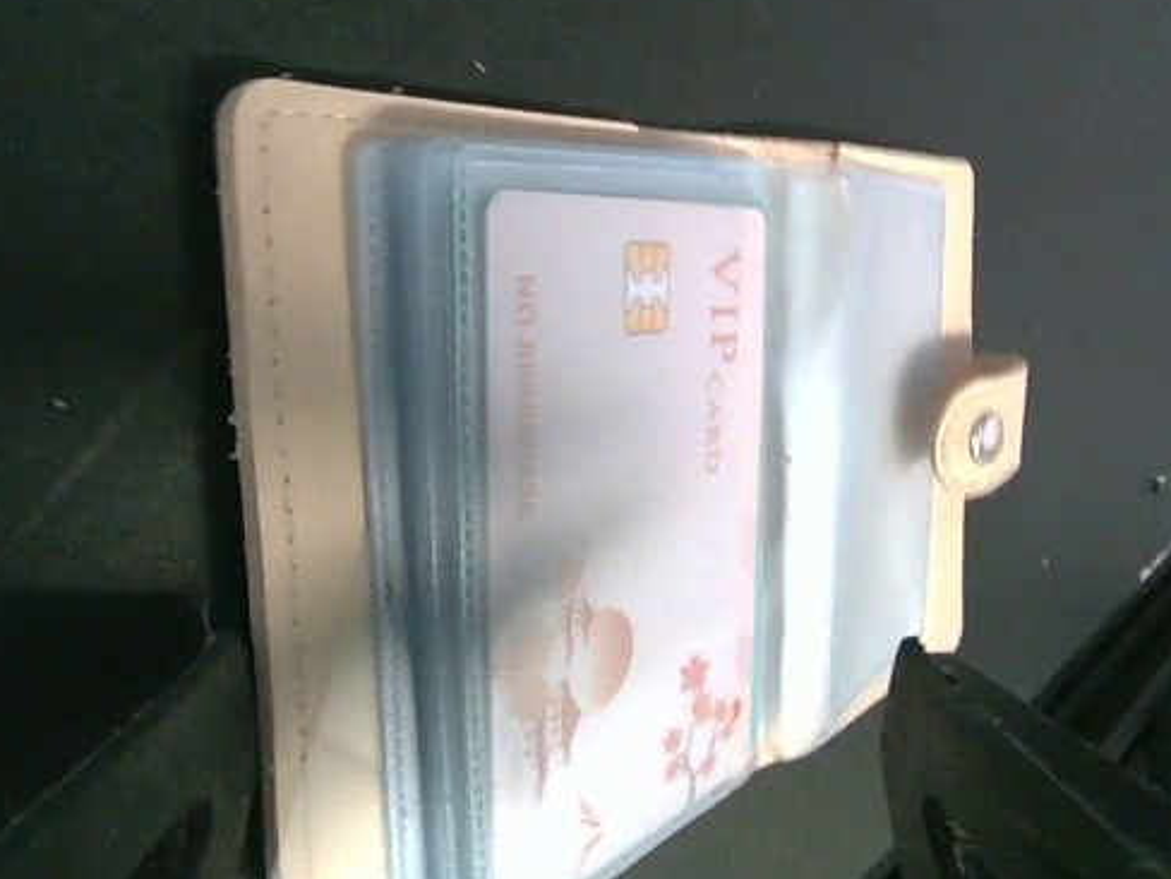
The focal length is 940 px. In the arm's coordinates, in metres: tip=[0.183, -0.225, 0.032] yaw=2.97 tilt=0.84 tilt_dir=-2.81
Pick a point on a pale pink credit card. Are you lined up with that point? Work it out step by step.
Pale pink credit card: pixel (622, 512)
Spot straight below the gripper: (481, 661)
Error right in the picture ≈ 0.022 m
Error up in the picture ≈ 0.014 m
Picture right, in the arm's axes = (cos(yaw), sin(yaw)) = (cos(2.97), sin(2.97)) = (-0.985, 0.171)
Picture up, in the arm's axes = (-sin(yaw), cos(yaw)) = (-0.171, -0.985)
Move = error right · picture right + error up · picture up = 0.022 · (-0.985, 0.171) + 0.014 · (-0.171, -0.985) = (-0.024, -0.010) m
New position = tip + move = (0.183, -0.225) + (-0.024, -0.010) = (0.159, -0.235) m
Length of the move = √((-0.024)² + (-0.010)²) = 0.026 m
Lined up (within 0.02 m)? 0.026 ≥ 0.02, so no
